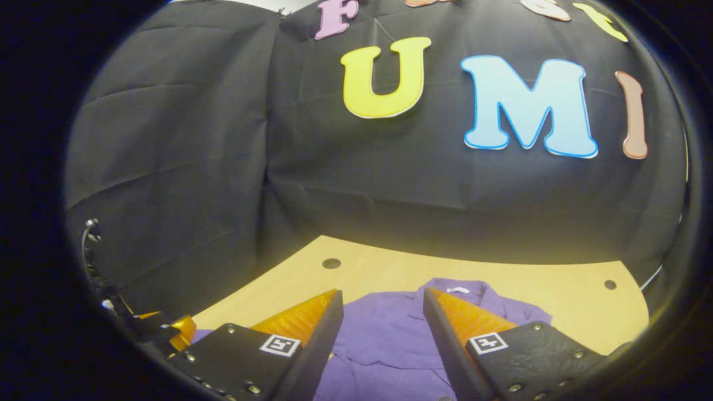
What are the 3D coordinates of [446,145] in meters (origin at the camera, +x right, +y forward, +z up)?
(0.229, 0.502, 0.162)

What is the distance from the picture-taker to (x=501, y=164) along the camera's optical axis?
1.406 ft

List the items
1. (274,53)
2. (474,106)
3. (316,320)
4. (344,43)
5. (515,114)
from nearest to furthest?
(316,320) < (515,114) < (474,106) < (344,43) < (274,53)

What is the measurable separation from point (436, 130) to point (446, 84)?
15.9 cm

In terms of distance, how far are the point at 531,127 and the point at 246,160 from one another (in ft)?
3.333

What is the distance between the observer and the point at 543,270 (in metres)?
0.391

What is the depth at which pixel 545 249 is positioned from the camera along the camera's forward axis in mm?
405

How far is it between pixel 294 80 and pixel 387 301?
912 mm

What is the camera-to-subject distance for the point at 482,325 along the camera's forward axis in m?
0.080

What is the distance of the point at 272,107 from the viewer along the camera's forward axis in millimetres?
815

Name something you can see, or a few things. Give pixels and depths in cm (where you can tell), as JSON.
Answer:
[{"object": "wooden table", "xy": [558, 294]}, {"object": "purple collared shirt", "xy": [383, 349], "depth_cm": 27.3}]

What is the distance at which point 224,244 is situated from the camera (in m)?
0.809

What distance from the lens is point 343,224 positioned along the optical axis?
2.420 ft

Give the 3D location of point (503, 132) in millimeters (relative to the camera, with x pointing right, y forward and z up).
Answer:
(350, 406, 187)

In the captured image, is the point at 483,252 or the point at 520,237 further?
the point at 483,252

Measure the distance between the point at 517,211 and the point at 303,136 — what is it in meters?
0.744

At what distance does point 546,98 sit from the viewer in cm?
30.0

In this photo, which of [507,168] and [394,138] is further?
[394,138]
